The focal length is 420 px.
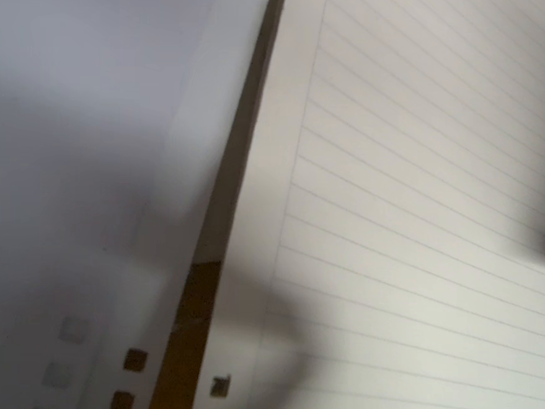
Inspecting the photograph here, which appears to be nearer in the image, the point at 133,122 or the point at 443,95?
the point at 133,122

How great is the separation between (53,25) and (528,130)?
0.190 meters

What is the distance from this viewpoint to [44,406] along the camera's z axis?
0.097 meters

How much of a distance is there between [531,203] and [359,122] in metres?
0.099

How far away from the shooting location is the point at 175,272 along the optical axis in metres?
0.112

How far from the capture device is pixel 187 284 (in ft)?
0.373

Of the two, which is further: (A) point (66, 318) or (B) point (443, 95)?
(B) point (443, 95)

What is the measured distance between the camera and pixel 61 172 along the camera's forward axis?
102mm

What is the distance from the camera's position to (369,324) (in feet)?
0.433

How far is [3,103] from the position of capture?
9.7cm

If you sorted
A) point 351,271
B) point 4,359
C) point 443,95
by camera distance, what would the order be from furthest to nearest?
point 443,95 → point 351,271 → point 4,359

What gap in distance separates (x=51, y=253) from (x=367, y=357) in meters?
0.095

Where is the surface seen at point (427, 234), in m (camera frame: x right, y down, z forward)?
(0.054, 0.010, 0.146)

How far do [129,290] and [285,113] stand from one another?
64 mm

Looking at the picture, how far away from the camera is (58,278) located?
102 mm

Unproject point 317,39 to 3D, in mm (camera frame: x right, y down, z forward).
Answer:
(15, -49, 132)

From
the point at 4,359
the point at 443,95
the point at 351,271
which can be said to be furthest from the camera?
the point at 443,95

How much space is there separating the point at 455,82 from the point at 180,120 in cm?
11.2

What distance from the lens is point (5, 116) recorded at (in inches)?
3.83

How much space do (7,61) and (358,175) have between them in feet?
0.328

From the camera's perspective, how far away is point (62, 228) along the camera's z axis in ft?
0.336

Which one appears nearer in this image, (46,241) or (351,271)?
(46,241)

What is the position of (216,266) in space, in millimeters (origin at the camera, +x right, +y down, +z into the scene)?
(-16, 16, 117)
